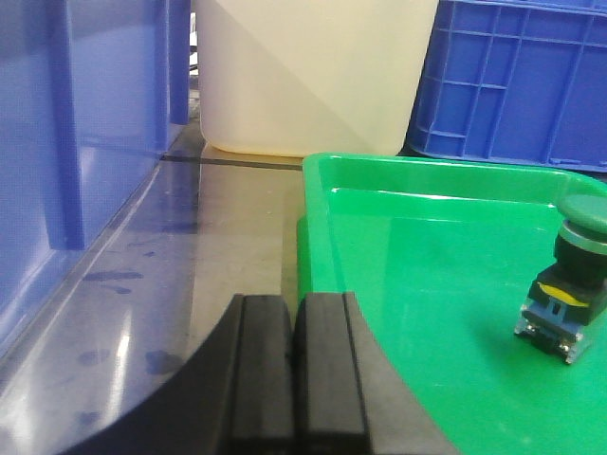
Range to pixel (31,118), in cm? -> 19.9 cm
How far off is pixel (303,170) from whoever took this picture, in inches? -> 14.3 in
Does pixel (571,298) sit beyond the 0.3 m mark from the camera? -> Nope
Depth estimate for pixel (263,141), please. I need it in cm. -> 46.9 cm
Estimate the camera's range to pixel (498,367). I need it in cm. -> 22.5 cm
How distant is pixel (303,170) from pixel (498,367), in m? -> 0.197 m
